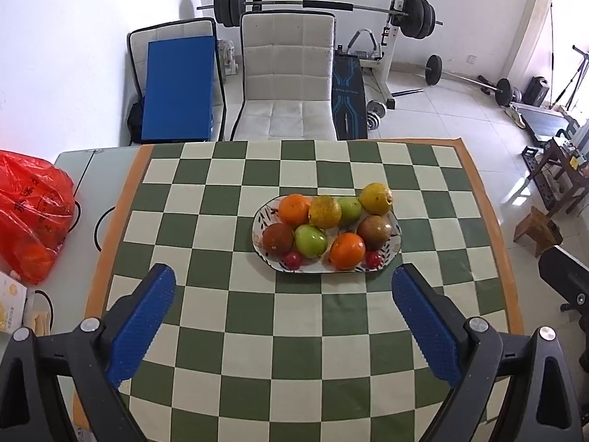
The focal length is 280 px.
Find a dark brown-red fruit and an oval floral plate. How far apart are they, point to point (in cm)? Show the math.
Dark brown-red fruit: at (278, 237), depth ~ 44.9 cm
Oval floral plate: at (265, 216), depth ~ 51.7 cm
Offset in the image plane ~ 3.6 cm
Depth offset = 51.7 - 44.9 = 6.8 cm
Distance = sqrt(offset in the image plane**2 + depth offset**2) = sqrt(3.6**2 + 6.8**2) = 7.7 cm
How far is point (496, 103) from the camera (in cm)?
209.4
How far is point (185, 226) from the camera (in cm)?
52.3
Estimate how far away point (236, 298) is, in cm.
44.1
